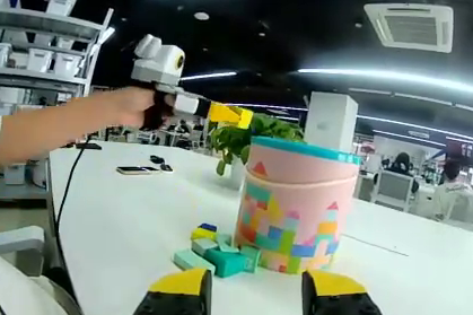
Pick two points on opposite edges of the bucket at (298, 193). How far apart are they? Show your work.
True span ≈ 17.3 cm
Edges: (241, 196), (344, 218)
Apparent span = √((344 - 241)² + (218 - 196)²) = 105 px
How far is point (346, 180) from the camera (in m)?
0.337
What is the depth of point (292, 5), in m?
2.396
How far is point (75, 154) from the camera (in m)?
0.918
